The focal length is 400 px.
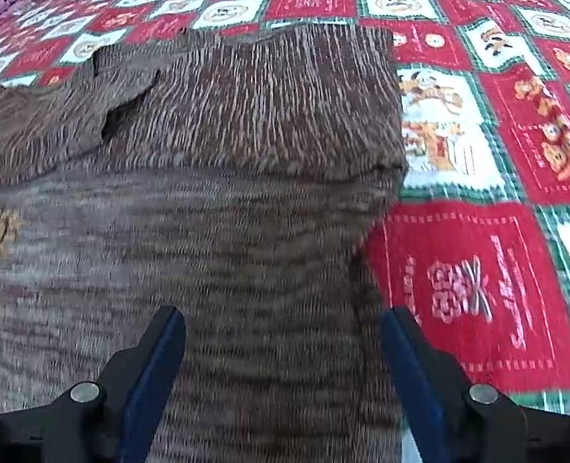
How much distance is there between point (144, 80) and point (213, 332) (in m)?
0.235

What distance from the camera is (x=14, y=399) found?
0.467 ft

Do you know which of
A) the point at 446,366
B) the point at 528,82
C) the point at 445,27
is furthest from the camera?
the point at 445,27

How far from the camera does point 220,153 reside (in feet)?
0.722

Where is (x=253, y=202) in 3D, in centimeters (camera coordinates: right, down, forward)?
(-1.6, -1.4, 19.9)

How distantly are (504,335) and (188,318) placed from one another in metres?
0.131

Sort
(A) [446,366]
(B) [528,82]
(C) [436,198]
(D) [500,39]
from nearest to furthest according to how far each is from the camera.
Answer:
1. (A) [446,366]
2. (C) [436,198]
3. (B) [528,82]
4. (D) [500,39]

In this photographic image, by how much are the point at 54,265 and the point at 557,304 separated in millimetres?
250

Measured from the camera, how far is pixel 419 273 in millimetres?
165

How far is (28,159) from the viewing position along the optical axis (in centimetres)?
25.3

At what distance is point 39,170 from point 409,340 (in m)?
0.266

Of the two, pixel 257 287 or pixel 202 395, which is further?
pixel 257 287

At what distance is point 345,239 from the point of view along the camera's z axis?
173 mm

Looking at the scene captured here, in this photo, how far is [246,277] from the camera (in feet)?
0.560

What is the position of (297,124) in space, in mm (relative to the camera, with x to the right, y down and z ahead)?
(8, -63, 230)

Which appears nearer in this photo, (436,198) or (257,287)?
(257,287)

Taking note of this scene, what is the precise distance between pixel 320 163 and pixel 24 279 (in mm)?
177

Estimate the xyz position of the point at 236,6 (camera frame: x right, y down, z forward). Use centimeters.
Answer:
(-5.7, -26.5, 41.5)

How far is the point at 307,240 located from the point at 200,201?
0.063 metres

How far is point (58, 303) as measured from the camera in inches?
6.87

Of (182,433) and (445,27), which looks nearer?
(182,433)

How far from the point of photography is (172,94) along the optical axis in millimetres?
283

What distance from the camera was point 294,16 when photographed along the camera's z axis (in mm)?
363
